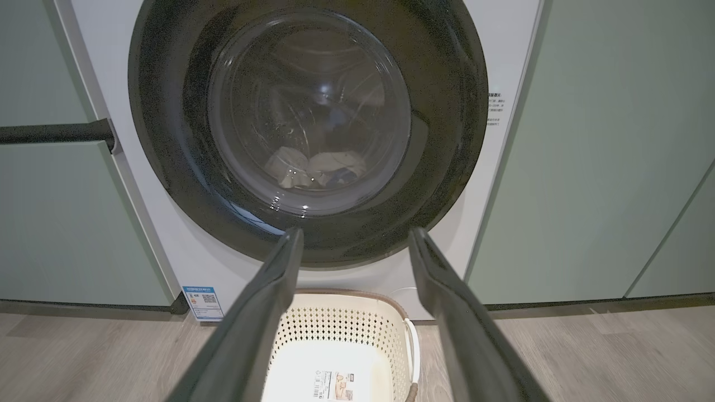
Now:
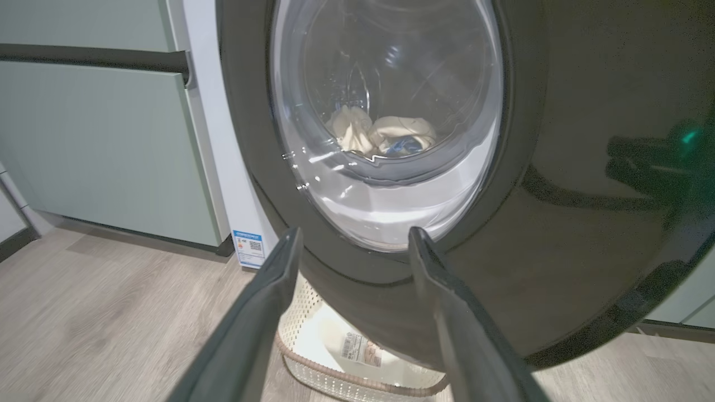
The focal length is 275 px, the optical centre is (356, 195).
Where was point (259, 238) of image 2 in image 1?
[211, 290]
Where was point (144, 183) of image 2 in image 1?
[81, 254]
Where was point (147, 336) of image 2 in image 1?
out of view
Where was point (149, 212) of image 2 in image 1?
[91, 282]
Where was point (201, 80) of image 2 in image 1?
[123, 143]
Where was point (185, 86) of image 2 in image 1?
[110, 152]
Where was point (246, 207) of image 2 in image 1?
[192, 261]
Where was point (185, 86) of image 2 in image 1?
[111, 152]
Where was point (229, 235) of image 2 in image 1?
[180, 292]
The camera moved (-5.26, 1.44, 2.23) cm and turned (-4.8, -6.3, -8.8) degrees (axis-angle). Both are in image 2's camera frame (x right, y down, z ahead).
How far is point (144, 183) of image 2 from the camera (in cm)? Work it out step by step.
In image 1: (81, 254)
Lens distortion: too large to triangulate
Depth by eye ≈ 56.5 cm
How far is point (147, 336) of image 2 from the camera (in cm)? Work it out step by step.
In image 1: out of view, so can't triangulate
Depth by eye ≈ 55.7 cm
